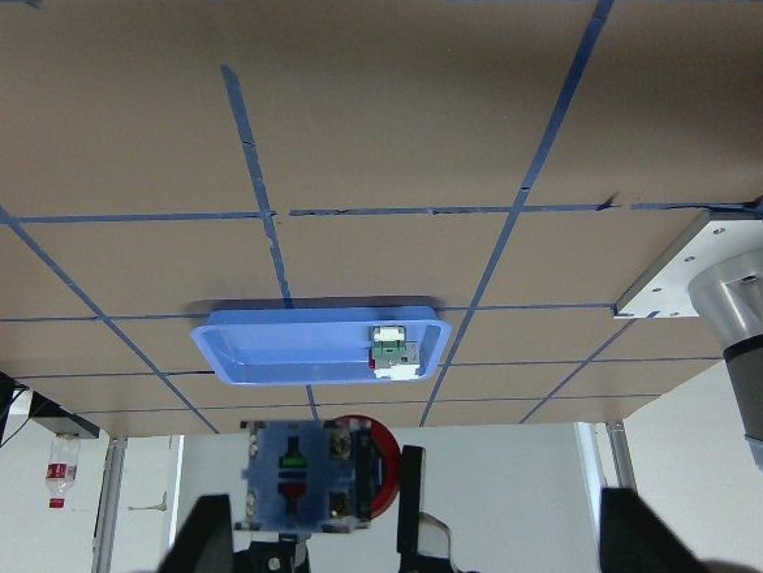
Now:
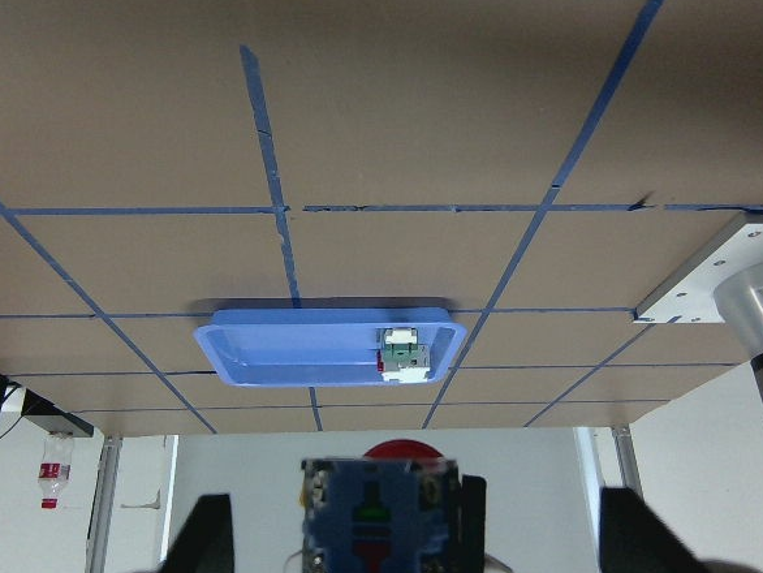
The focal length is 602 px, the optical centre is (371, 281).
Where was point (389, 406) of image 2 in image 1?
[386, 404]
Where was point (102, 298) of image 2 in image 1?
[103, 301]
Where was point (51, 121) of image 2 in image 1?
[50, 136]
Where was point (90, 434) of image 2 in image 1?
[96, 435]
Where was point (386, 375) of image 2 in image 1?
[377, 372]
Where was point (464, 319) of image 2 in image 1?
[450, 317]
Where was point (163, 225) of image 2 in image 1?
[158, 231]
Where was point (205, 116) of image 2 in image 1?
[192, 129]
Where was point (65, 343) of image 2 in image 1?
[69, 345]
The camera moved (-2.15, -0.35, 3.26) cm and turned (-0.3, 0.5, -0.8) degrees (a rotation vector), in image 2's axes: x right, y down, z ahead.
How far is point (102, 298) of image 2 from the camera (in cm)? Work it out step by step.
Same point in image 1: (103, 301)
Lens distortion: small
With the camera's turn undone = (103, 301) rotated by (0.3, -0.5, 0.8) degrees = (96, 294)
Disparity in x = 96 - 102 = -6 px, too small to triangulate
Estimated depth ≈ 68.9 cm
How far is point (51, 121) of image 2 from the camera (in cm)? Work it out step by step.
Same point in image 1: (50, 136)
Lens distortion: small
With the camera's turn undone = (50, 136) rotated by (0.3, -0.5, 0.8) degrees = (45, 127)
Disparity in x = 45 - 51 = -6 px, too small to triangulate
Estimated depth ≈ 42.0 cm
